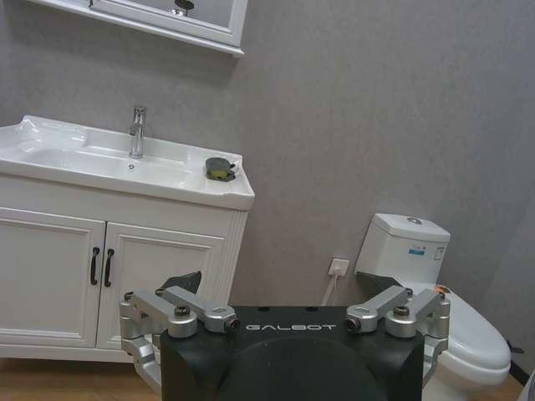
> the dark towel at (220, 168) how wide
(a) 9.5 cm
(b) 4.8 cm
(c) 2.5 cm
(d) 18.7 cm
a
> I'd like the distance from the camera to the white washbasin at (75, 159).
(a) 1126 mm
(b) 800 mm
a
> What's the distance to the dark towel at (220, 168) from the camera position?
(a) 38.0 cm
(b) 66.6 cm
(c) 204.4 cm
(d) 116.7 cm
d
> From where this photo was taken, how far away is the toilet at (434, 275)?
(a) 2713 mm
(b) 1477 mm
b
